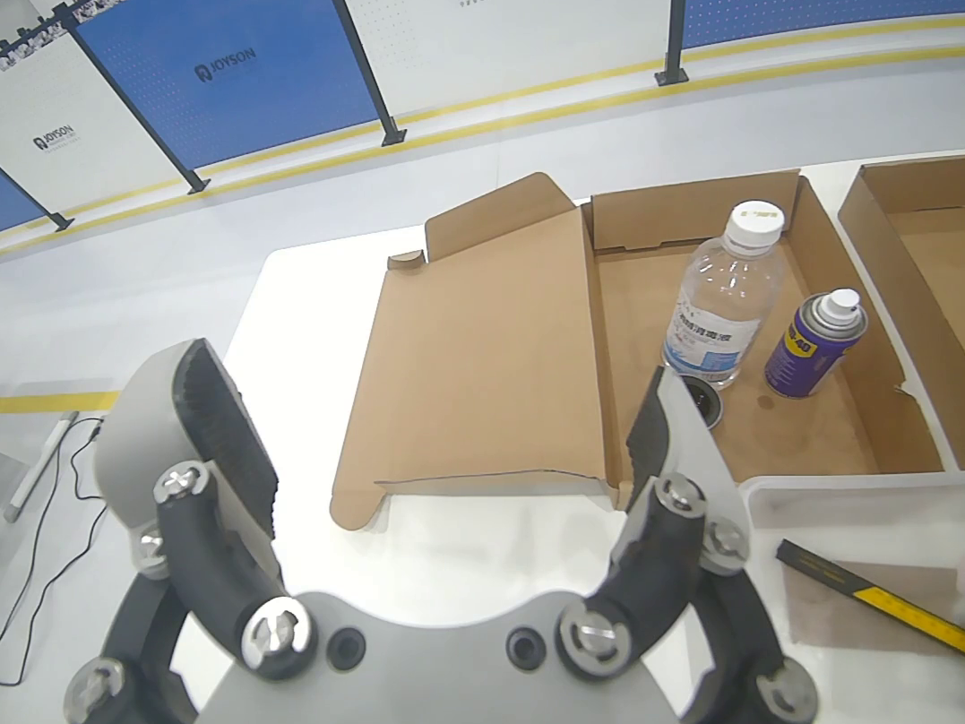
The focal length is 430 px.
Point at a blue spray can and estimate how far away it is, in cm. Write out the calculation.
Position in the image: (812, 342)
Edge pixels: (792, 322), (839, 362)
Span in pixels = √((839 − 792)² + (362 − 322)²) = 62 px
True span ≈ 4.4 cm
Depth = focal length × true span ÷ span in pixels = 430 × 4.4 ÷ 62 = 30.5 cm
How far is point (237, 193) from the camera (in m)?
2.644
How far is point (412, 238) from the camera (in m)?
0.627
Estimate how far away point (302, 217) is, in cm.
225.3
